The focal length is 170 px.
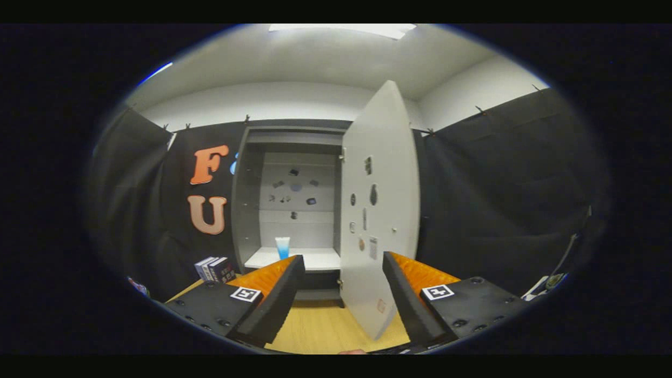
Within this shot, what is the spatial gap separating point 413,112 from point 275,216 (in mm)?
3000

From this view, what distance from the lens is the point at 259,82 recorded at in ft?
6.60

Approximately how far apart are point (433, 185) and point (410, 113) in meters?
2.15

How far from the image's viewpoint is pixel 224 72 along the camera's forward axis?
1.57 m

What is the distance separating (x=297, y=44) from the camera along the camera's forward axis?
1.48 m

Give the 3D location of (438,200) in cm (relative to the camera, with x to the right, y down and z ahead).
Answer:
(73.1, 8.7, 104.9)

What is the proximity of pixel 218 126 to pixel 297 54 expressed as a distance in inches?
58.89

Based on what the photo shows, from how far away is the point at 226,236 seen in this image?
0.81 metres

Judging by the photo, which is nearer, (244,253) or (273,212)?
(244,253)

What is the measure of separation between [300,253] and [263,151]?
20.32 inches

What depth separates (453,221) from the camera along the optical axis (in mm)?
910

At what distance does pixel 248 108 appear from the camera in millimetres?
1911

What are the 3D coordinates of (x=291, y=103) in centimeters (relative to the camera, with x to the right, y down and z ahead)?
(-62.4, -119.1, 209.1)

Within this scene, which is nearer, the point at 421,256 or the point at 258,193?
the point at 258,193

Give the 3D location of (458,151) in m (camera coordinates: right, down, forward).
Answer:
(0.887, -0.263, 0.970)

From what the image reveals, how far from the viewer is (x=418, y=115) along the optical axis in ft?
8.86

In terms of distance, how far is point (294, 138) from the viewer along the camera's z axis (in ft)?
2.03

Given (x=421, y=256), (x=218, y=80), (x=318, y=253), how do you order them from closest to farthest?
(x=318, y=253) < (x=421, y=256) < (x=218, y=80)

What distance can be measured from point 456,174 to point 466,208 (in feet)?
0.84

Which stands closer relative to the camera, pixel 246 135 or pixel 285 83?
pixel 246 135

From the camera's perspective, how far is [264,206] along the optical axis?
0.80m

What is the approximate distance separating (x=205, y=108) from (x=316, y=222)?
7.917 ft

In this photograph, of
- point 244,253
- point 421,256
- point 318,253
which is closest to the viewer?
point 244,253
